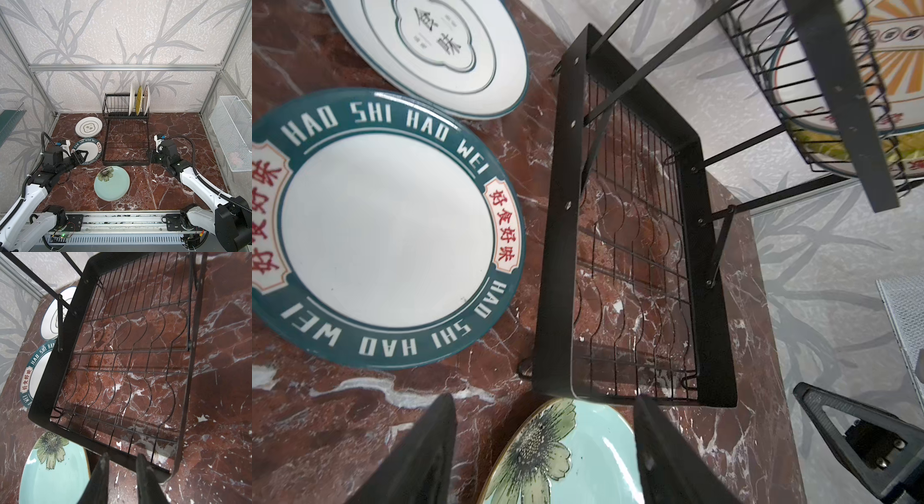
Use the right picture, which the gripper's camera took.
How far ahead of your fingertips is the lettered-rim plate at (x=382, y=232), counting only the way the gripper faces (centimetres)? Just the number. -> 13.5
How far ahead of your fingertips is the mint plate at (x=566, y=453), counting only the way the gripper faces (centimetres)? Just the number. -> 9.0
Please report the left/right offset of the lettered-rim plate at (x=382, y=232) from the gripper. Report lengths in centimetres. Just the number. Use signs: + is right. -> -12.5
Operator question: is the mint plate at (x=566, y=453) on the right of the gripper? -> yes
